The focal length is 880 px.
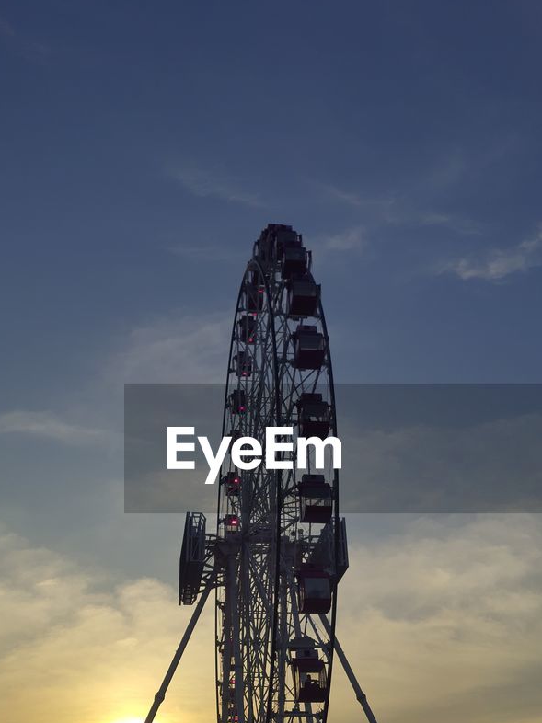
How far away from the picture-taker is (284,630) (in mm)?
33605

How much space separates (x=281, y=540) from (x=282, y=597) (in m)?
2.90

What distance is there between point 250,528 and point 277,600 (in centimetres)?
723

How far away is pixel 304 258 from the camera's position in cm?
3624

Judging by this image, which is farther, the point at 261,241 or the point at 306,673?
the point at 261,241

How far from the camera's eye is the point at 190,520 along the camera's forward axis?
131 feet

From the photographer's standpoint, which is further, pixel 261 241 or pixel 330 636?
pixel 261 241

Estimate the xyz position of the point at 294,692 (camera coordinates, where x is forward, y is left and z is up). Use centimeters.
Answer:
(3316, -94, -1286)

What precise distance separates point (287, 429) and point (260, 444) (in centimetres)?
440

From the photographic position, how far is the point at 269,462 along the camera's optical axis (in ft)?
116

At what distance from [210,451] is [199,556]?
16.8ft

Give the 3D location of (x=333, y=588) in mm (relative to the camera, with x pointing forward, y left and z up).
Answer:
(34107, -2476, -8969)

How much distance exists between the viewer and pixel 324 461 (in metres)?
33.8

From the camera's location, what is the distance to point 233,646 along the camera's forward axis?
38.4m

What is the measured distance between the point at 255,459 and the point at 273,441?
4074 millimetres

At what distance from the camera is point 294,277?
3577 cm

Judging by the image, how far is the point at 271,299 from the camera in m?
36.1

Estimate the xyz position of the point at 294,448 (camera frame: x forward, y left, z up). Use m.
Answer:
(33.45, -0.87, -3.34)

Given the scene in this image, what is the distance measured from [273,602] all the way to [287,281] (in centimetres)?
1269

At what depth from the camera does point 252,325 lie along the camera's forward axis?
42082 mm

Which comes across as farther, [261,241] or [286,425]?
[261,241]
